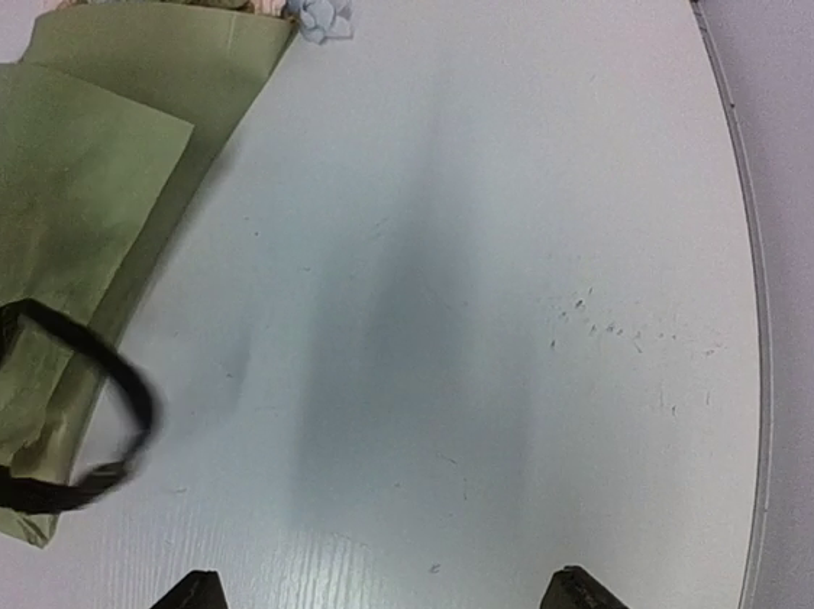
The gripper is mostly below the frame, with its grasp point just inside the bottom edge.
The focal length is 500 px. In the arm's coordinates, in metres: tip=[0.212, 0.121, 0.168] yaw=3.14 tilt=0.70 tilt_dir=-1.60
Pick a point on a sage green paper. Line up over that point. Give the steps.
Sage green paper: at (183, 65)
Spot straight below the gripper: (379, 515)
Offset right in the image ~ -0.135 m
Offset up in the image ~ 0.284 m
Image right, in the arm's axes = (cos(yaw), sin(yaw)) = (cos(3.14), sin(3.14)) = (-1.000, 0.002)
Image up, in the arm's axes = (-sin(yaw), cos(yaw)) = (-0.002, -1.000)
Move = offset right * image right + offset up * image up = -0.135 * (-1.000, 0.002) + 0.284 * (-0.002, -1.000) = (0.134, -0.284) m
Goal = tip + move = (0.212, 0.121) + (0.134, -0.284) = (0.346, -0.163) m
Length of the move = sqrt(0.134**2 + (-0.284)**2) = 0.314 m
Already lined up (within 0.02 m)? 0.314 >= 0.02, so no
